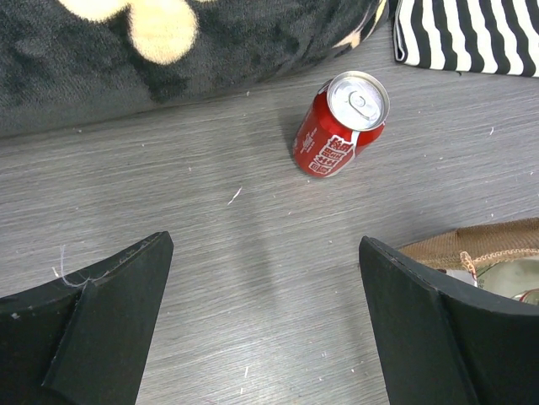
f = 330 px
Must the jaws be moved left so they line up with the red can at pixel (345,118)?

No

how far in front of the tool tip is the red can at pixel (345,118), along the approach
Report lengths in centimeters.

13.8 centimeters forward.

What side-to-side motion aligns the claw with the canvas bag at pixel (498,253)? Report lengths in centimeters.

I'd say 15.6 centimeters right.

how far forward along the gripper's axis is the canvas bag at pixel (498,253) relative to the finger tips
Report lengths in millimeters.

32 millimeters ahead.

